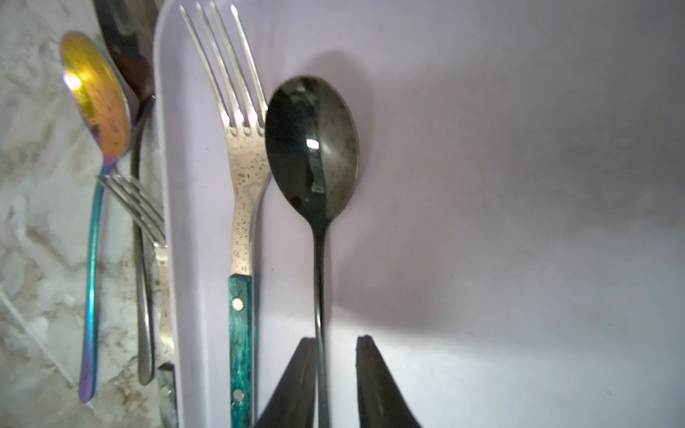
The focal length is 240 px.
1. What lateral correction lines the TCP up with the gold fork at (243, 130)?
left 4.6 centimetres
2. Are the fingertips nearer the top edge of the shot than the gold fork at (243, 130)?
no
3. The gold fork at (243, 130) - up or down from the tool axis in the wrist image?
up
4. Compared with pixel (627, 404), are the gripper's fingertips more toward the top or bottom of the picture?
top
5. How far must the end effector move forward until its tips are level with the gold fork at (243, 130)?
around 5.5 centimetres
